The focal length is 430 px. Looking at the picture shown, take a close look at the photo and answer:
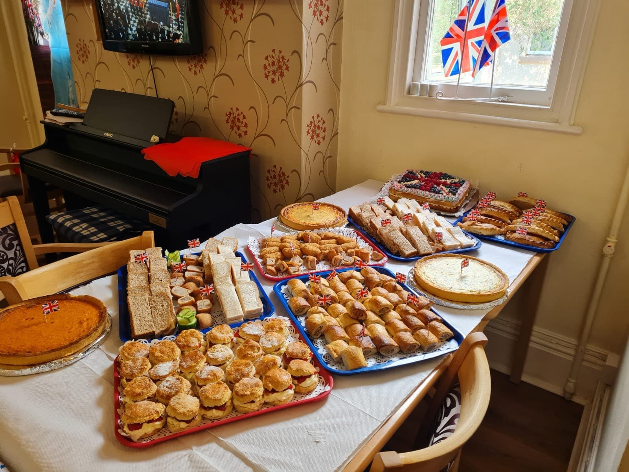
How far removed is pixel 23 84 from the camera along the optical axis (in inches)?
162

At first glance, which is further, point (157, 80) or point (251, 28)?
point (157, 80)

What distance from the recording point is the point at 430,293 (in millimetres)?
1259

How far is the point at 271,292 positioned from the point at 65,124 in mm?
2397

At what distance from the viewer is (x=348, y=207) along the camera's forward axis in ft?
6.36

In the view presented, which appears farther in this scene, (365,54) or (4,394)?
(365,54)

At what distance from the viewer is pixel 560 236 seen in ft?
5.43

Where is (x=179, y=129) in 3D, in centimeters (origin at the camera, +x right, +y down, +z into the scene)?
(-89, -70, 284)

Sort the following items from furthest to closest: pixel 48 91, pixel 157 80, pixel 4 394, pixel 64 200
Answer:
1. pixel 48 91
2. pixel 64 200
3. pixel 157 80
4. pixel 4 394

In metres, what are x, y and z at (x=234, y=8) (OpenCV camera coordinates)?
(-0.43, -1.20, 2.28)

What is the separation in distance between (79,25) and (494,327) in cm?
345

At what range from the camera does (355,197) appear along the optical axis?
2080 mm

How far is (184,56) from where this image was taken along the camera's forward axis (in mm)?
2607

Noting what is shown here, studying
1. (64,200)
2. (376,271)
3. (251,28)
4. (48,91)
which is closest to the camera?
(376,271)

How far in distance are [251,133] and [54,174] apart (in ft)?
4.22

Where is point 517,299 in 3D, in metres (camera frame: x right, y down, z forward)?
(0.98, 0.30, 2.08)

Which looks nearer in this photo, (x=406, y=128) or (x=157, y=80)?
(x=406, y=128)

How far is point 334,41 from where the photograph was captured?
2.23 meters

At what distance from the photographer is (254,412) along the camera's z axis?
833 millimetres

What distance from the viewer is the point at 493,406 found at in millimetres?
1969

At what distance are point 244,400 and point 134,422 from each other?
0.20 m

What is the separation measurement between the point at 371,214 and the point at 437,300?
0.58 m

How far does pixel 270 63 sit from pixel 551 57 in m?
1.30
